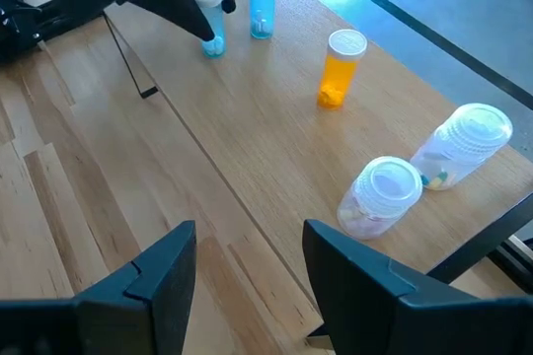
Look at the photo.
(1) fingertips to the amber-orange medicine bottle near (346, 39) under 0.3 m?
Solution: yes
(2) In the gripper's camera frame: up or down to point at the white-capped bottle near (473, 133)?
Solution: Direction: up.
(3) How much left-right adjustment before the fingers are lined up with the white-capped bottle near (473, 133)? Measure in meters.
Solution: It comes to 0.139 m right.
(4) how far forward along the tool axis is the white-capped bottle near (473, 133) relative to the finger tips
Measure in meters.
Solution: 0.093 m.
